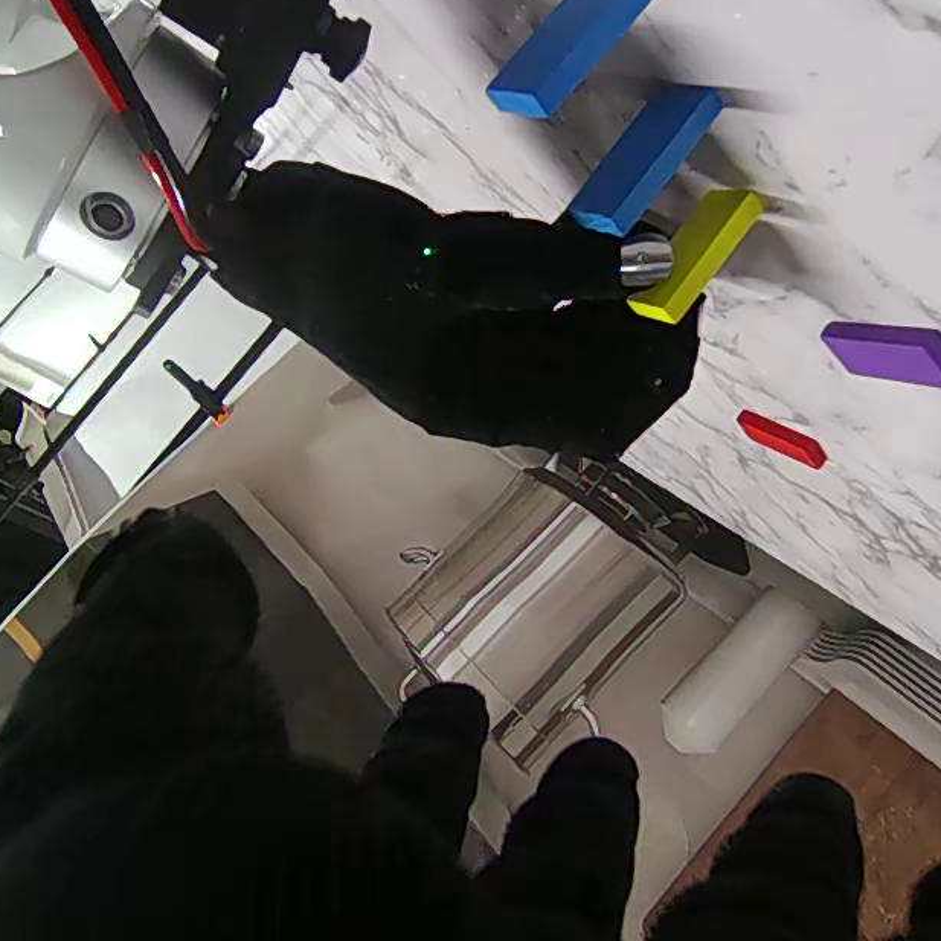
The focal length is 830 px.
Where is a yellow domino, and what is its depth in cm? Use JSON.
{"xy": [697, 253], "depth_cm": 24.0}
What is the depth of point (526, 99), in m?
0.18
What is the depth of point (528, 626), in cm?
85.1
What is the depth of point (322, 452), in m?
1.13
